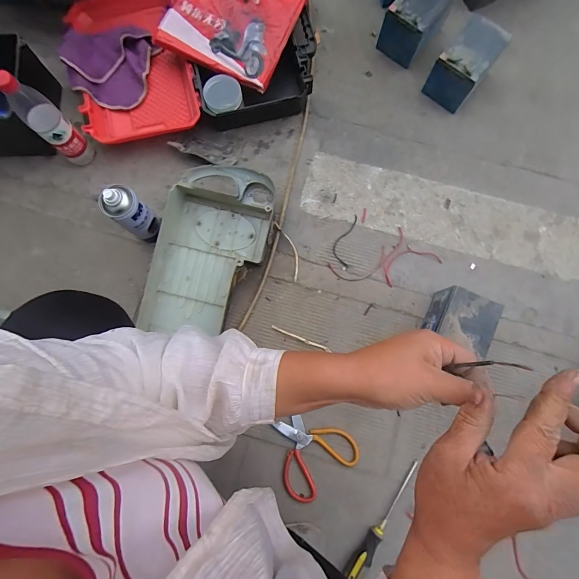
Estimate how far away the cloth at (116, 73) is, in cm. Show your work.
Opposite edges: (58, 51), (161, 51)
Actual span ≈ 24.3 cm
Apparent span = 161 - 58 = 103 px
Focal length ≈ 330 px
Distance from the camera = focal length × actual span / apparent span = 330 × 24.3 / 103 = 77.9 cm
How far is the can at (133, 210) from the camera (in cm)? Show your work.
Opposite edges: (101, 190), (158, 232)
Actual span ≈ 14.3 cm
Apparent span = √((158 - 101)² + (232 - 190)²) = 71 px
Distance from the camera = focal length × actual span / apparent span = 330 × 14.3 / 71 = 66.5 cm
